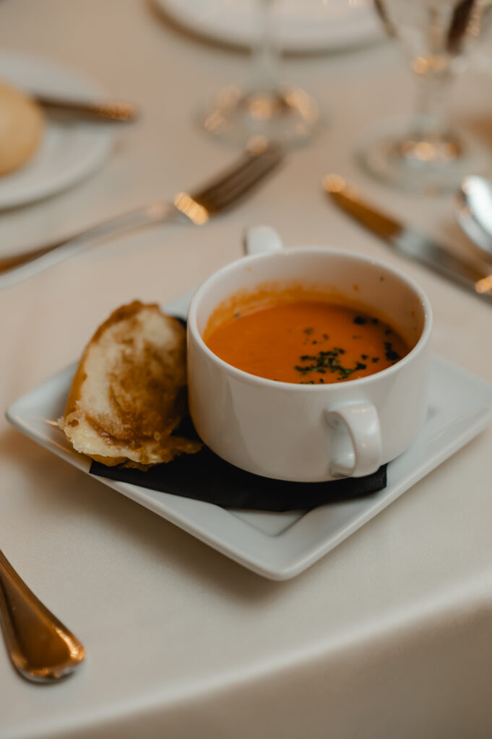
The wine glass base @ (421, 159) appears at a camera distance of seventy-three centimetres.
The gold-toned cutlery handle @ (92, 109) is at a depth of seventy-three centimetres.
Relative to the camera, the black napkin @ (239, 482) sits at a depth of forty-six centimetres.
Seen from the camera, the soup bowl rim @ (300, 385) lies at a depth of forty-three centimetres.
Depth-wise, of point (452, 6) and the toasted bread crust @ (131, 390), the nearer is the toasted bread crust @ (131, 390).
From the lens, point (387, 281) is about fifty centimetres away.
